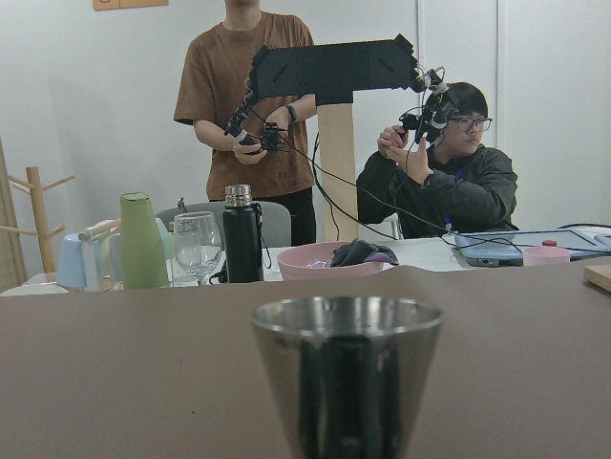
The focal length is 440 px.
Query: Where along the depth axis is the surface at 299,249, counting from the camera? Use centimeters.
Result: About 88 cm from the camera.
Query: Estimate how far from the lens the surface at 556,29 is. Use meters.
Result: Maybe 2.42 m.
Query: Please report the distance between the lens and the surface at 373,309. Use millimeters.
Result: 276 mm from the camera.
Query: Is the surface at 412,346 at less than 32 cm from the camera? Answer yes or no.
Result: Yes
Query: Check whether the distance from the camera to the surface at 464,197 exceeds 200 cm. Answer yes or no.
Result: No
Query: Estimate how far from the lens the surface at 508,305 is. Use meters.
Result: Its depth is about 0.49 m.
